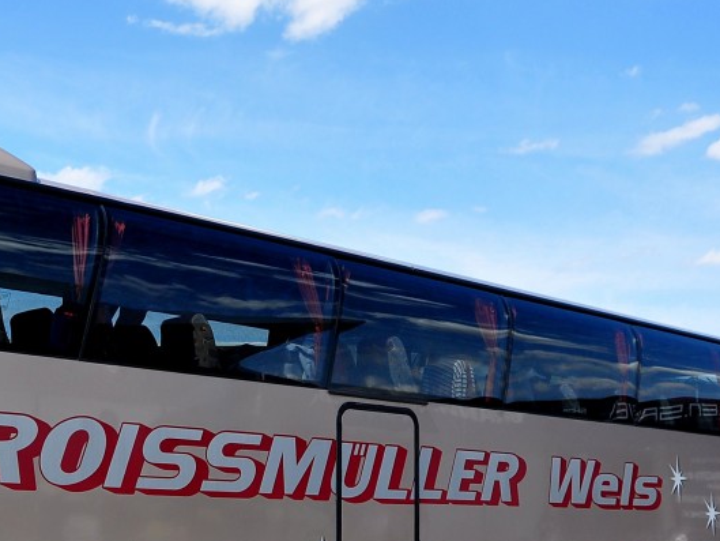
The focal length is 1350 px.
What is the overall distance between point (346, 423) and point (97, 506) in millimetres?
2165

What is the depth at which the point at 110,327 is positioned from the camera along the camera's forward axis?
23.9 feet

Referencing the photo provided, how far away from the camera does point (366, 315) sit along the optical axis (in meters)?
9.11

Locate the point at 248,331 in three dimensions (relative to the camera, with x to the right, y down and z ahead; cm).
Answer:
(-67, 37, 815)

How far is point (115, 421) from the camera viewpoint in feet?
23.6

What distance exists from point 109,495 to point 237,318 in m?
1.49

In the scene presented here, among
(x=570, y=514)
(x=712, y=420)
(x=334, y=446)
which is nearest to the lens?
(x=334, y=446)

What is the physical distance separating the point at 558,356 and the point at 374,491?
266cm

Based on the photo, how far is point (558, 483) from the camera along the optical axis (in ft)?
35.3

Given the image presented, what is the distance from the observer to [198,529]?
762 centimetres

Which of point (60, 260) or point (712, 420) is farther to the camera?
point (712, 420)

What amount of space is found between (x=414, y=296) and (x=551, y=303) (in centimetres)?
194

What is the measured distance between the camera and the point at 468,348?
1000 centimetres

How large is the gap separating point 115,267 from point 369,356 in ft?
7.35

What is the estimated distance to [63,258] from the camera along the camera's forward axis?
7114 millimetres

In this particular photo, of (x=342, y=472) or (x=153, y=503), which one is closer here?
(x=153, y=503)

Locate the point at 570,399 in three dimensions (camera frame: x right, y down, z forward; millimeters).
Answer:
(1678, 1046, 11106)

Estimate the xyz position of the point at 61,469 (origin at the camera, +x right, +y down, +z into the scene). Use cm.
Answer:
(-155, 103, 688)

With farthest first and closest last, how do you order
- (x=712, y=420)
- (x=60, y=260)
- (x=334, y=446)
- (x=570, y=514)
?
(x=712, y=420)
(x=570, y=514)
(x=334, y=446)
(x=60, y=260)

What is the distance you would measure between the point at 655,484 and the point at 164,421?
601 cm

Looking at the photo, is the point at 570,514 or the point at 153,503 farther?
the point at 570,514

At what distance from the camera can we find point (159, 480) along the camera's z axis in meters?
7.42

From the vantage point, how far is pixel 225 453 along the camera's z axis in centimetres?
783
